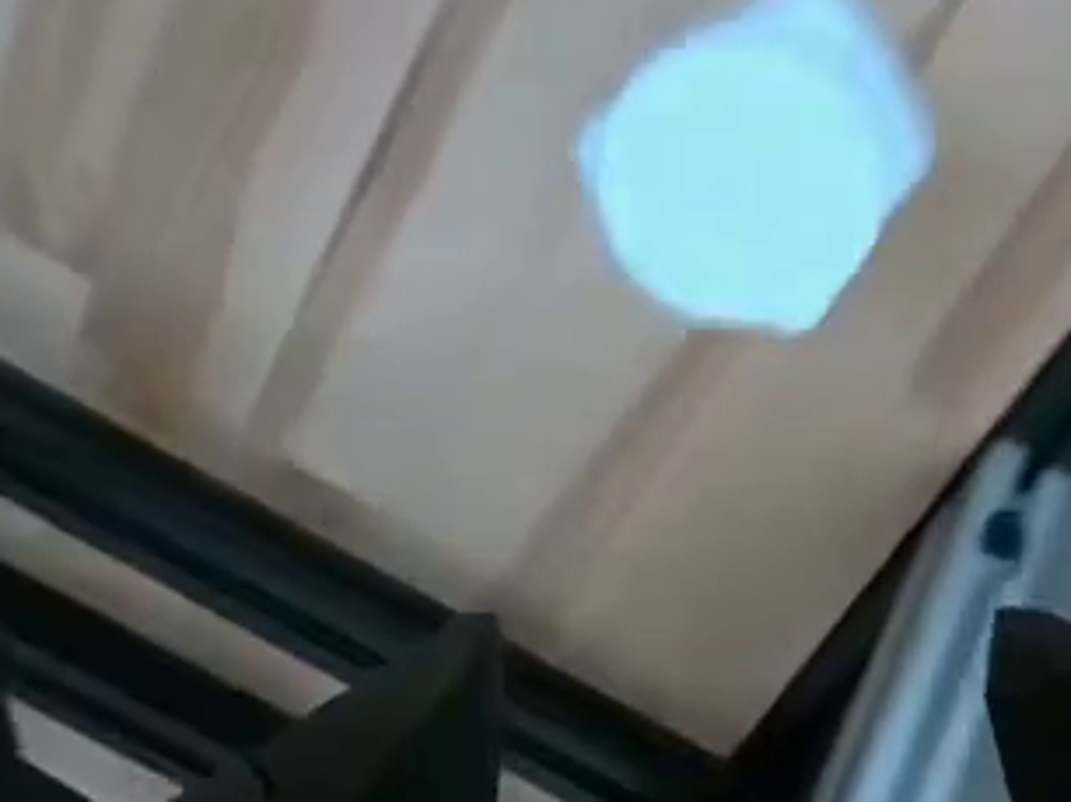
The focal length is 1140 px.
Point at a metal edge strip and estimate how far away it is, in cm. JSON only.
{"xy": [911, 737], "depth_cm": 25.0}
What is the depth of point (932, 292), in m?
0.244
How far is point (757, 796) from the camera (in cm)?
29.3
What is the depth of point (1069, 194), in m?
0.232
